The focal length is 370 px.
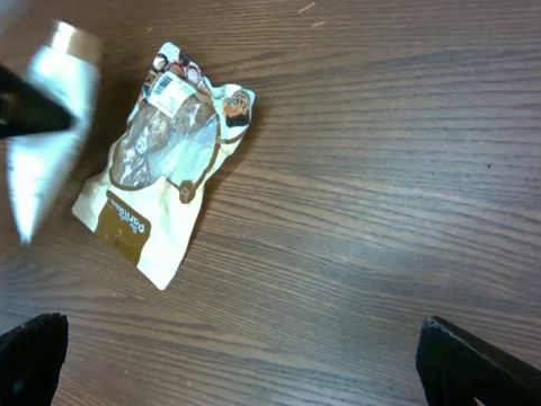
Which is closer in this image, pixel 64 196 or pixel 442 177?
pixel 442 177

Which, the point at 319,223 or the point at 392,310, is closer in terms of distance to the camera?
the point at 392,310

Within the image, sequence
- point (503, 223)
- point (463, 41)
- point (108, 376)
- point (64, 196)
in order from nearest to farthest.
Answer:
point (503, 223) → point (463, 41) → point (108, 376) → point (64, 196)

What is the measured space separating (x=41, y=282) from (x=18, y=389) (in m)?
0.454

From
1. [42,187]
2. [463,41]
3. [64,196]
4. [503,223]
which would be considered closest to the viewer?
[503,223]

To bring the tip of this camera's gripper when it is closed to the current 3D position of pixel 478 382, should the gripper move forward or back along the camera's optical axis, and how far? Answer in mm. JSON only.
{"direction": "back", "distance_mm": 20}

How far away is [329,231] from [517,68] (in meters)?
0.195

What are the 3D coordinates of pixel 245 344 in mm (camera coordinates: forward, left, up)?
(353, 25, -137)

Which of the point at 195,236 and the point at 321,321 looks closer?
the point at 321,321

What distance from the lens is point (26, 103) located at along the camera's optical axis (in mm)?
298

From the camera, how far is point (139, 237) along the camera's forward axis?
0.389 metres

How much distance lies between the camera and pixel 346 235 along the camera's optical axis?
0.331 m

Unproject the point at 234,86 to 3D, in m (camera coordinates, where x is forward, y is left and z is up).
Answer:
(0.353, 0.035, 0.113)

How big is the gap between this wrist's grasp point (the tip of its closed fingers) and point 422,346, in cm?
4.7

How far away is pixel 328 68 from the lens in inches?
13.85

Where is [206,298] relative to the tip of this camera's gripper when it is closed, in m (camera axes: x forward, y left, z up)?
(0.276, 0.057, -0.063)

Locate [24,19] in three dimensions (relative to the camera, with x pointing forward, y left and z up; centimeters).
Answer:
(51.7, 37.3, 27.8)

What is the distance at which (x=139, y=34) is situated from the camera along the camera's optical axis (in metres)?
0.436

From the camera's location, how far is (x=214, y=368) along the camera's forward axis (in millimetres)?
360

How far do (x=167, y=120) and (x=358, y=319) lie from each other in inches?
10.36

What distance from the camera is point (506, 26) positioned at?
0.306m

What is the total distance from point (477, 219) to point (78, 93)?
14.37 inches

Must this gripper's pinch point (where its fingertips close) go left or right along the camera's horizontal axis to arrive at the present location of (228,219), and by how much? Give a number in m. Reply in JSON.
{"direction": "left", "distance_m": 0.035}

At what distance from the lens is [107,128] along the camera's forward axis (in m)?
0.438

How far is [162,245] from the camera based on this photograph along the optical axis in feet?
1.225

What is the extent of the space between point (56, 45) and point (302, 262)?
30.0 cm

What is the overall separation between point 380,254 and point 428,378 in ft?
0.768
